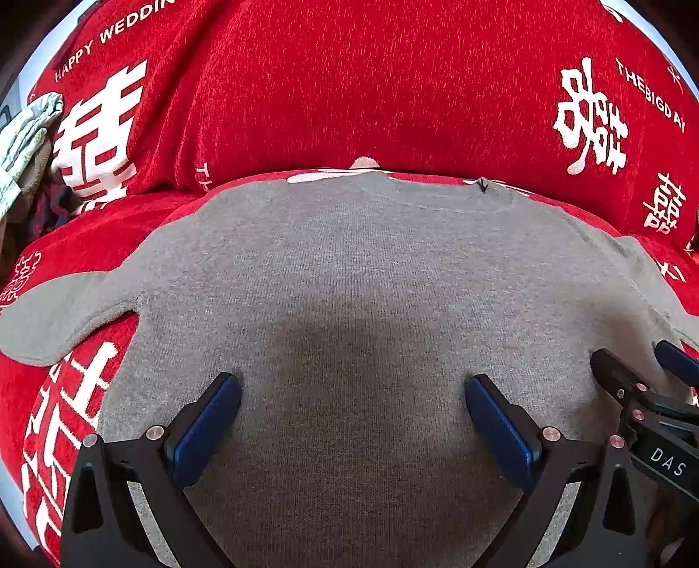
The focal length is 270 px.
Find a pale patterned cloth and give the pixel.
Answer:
(26, 130)

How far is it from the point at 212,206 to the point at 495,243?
0.249 meters

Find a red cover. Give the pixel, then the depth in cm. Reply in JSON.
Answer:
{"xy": [393, 88], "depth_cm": 23.4}

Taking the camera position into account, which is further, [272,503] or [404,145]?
[404,145]

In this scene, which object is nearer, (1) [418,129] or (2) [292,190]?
(2) [292,190]

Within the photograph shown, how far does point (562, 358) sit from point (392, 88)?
0.305 m

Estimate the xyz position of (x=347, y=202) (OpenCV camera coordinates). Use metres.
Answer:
(-0.004, -0.083, 0.222)

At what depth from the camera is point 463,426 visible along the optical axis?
9.3cm

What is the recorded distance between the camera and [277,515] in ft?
0.232

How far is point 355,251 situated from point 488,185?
0.200 metres

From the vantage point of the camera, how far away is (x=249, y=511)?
70 millimetres

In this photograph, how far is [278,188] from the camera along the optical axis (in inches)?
9.57

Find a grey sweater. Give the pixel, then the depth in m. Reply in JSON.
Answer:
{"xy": [349, 279], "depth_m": 0.151}

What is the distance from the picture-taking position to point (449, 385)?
0.106 m

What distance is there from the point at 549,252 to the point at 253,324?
0.735ft

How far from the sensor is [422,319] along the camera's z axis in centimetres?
13.2

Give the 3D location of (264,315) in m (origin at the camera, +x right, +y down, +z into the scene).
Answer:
(-0.044, 0.009, 0.132)

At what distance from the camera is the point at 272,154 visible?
0.314 metres

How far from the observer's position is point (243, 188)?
241 mm

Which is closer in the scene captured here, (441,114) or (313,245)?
(313,245)
